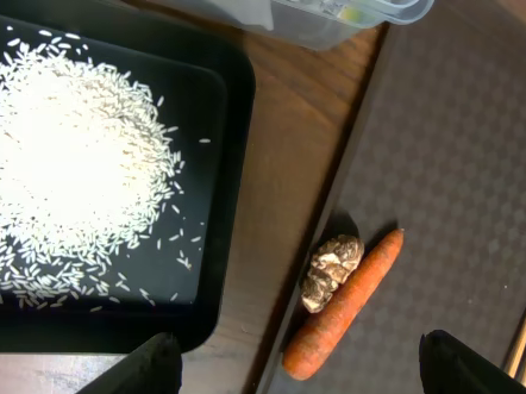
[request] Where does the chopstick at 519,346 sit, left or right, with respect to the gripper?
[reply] Right.
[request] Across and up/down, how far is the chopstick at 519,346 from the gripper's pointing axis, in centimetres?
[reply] The alignment correction needed for the chopstick at 519,346 in gripper coordinates is 20.9 cm to the right and 20.3 cm down.
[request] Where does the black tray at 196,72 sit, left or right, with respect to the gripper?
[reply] Left.
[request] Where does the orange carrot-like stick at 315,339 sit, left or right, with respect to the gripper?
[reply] Right.
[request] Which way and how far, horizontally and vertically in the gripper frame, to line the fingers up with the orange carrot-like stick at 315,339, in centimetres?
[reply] You'd move 1.1 cm to the right and 12.4 cm down.
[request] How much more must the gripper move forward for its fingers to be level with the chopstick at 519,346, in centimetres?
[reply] Around 20.5 cm to go.
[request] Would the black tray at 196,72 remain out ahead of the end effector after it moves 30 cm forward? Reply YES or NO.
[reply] NO
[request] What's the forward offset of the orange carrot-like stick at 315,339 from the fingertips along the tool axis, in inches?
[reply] 5.2 in more.
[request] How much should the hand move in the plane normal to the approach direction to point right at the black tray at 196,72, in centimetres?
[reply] Aligning the claw with the black tray at 196,72 in the gripper's own frame takes 6.7 cm to the left and 4.6 cm up.
